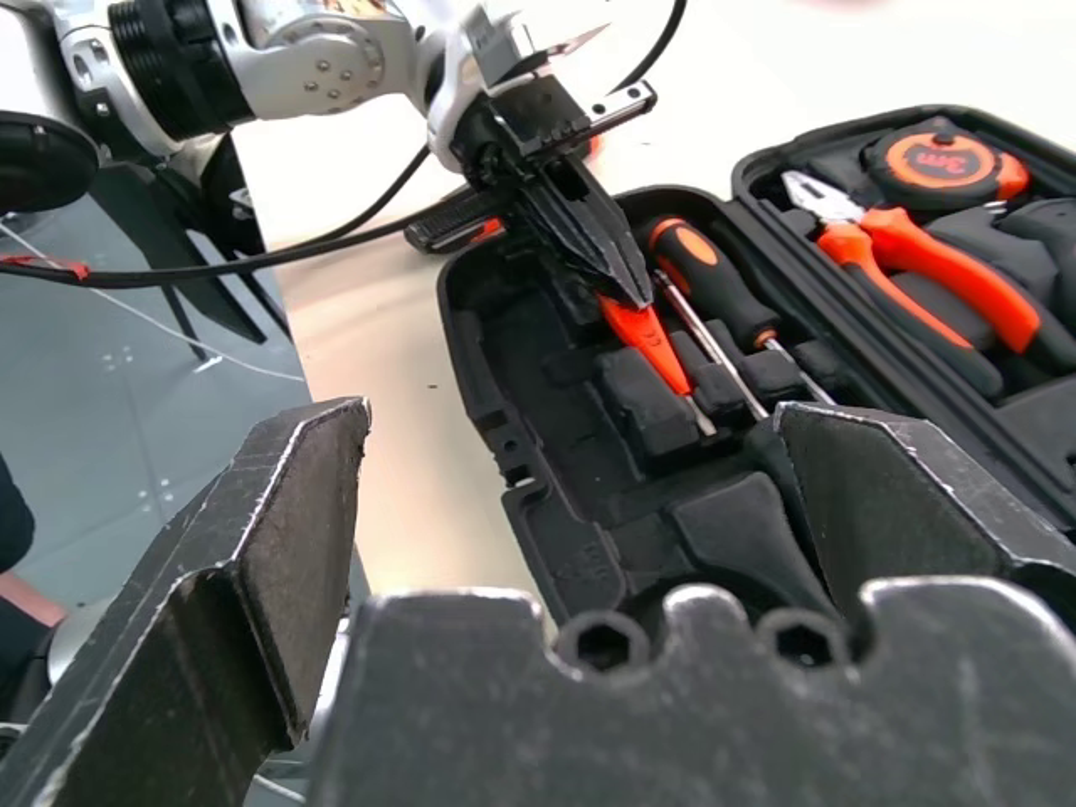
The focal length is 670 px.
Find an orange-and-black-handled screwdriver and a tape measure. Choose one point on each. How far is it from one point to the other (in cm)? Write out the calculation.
Orange-and-black-handled screwdriver: pixel (693, 261), depth ≈ 28.6 cm
Tape measure: pixel (932, 167), depth ≈ 30.2 cm
Gap in the image plane ≈ 12.3 cm
Depth gap = 30.2 − 28.6 = 1.6 cm
Straight-line distance = √(gap in the image plane² + depth gap²) = √(12.3² + 1.6²) = 12.4 cm
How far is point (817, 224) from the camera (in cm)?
29.5
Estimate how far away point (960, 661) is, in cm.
4.5
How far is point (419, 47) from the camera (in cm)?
28.1
